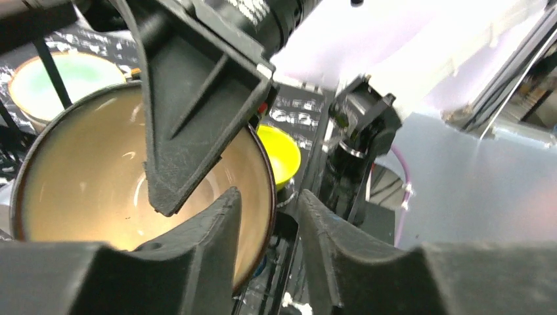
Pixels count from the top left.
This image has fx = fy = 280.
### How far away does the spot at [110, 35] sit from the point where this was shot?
It's 66.0 cm away.

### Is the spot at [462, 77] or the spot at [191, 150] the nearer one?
The spot at [191, 150] is closer.

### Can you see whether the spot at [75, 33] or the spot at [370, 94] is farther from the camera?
That would be the spot at [75, 33].

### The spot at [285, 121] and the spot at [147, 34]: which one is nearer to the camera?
The spot at [147, 34] is closer to the camera.

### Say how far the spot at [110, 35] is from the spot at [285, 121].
Best guess: 48.0 cm.

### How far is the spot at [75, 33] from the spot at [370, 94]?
I'd say 67.6 cm.

